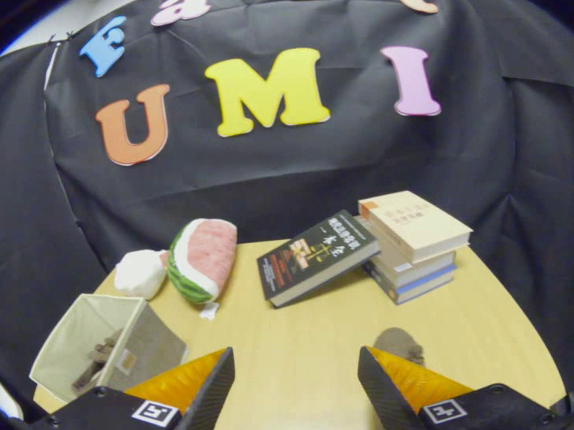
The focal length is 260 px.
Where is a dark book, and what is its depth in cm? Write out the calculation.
Position in the image: (315, 256)
Edge pixels: (262, 287), (367, 228)
Apparent size = sqrt((367 - 262)^2 + (287 - 228)^2) = 120 px
True size ≈ 26.5 cm
Depth = focal length * true size / apparent size = 260 * 26.5 / 120 = 57.4 cm
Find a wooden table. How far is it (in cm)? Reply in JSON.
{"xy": [297, 394], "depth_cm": 32.2}
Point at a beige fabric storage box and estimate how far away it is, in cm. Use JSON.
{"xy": [106, 344], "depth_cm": 38.1}
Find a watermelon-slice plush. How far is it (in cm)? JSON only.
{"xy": [203, 258], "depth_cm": 53.8}
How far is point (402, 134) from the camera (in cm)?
70.3
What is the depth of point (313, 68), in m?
0.599
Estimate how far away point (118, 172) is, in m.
0.736
